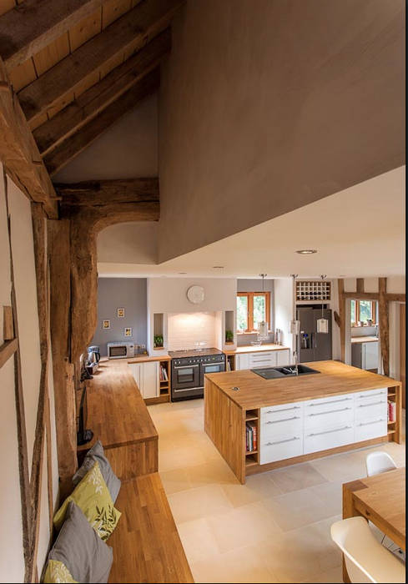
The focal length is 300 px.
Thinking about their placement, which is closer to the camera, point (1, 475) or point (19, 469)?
point (1, 475)

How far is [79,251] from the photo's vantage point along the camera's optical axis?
1.76 meters

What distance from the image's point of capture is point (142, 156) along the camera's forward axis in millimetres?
1972

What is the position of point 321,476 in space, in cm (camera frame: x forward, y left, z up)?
(288, -114, -179)

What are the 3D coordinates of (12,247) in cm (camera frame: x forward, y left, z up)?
(101, 65, 15)

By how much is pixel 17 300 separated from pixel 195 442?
3.11 metres

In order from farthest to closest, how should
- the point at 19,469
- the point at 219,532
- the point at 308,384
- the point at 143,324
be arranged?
the point at 143,324 → the point at 308,384 → the point at 219,532 → the point at 19,469

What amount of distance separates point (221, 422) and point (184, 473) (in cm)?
63

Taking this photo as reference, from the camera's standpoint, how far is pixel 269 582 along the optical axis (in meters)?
0.82

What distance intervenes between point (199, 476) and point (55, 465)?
164 centimetres

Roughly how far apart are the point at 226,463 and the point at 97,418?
4.73 ft

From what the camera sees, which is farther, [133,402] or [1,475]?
[133,402]

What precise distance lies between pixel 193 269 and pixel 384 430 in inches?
117

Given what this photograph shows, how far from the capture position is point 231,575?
2.85 feet

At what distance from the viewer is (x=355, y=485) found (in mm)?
1893

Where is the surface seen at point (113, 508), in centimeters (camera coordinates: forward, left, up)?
(178, 54, -130)

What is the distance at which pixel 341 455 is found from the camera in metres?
3.28

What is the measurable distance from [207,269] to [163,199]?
88 centimetres

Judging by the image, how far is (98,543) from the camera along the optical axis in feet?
4.62

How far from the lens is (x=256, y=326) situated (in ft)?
19.3

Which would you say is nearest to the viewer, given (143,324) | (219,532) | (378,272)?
(219,532)

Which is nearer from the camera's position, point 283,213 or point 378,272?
point 283,213

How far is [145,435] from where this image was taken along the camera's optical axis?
7.80ft
